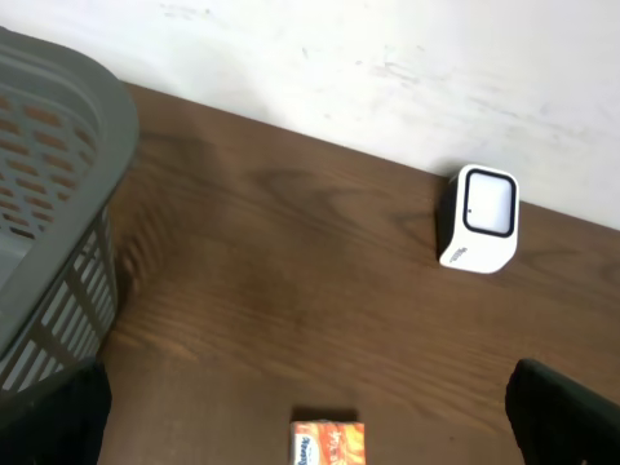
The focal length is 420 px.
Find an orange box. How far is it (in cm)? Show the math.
Location: (330, 443)
Opposite edges: (292, 443), (363, 443)
Size in pixels = 363 − 292 = 71 px
Real size ≈ 7.1 cm
Distance from the camera = focal length × real size / size in pixels = 420 × 7.1 / 71 = 42.0 cm
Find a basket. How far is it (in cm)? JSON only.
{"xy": [13, 124], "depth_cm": 30.5}
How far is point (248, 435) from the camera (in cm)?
42.0
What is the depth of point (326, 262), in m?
0.53
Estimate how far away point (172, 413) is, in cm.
41.4
